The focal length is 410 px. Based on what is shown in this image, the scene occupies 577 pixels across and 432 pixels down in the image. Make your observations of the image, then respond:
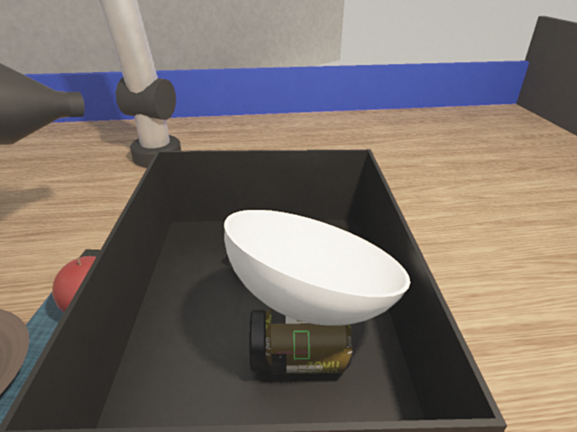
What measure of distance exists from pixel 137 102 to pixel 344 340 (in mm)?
573

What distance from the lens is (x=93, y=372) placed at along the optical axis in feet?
1.156

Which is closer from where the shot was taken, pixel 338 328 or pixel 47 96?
pixel 338 328

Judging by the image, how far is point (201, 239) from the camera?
589mm

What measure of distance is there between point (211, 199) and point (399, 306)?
31.5 cm

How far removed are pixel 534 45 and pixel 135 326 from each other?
1.147 metres

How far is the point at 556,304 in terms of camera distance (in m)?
0.492

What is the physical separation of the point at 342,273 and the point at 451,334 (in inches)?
5.78

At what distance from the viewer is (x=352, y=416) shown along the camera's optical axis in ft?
1.209

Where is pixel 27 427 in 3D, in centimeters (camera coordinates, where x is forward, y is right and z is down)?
(25.8, -16.6, 13.5)

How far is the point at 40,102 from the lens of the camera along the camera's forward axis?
44.7cm

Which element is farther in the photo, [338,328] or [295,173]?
[295,173]

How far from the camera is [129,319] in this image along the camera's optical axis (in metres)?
0.440

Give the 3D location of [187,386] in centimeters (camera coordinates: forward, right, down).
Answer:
(39.2, -9.7, 16.4)

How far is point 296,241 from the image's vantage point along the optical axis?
1.488 ft

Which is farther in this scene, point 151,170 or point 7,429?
point 151,170

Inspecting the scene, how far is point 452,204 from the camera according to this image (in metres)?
0.683
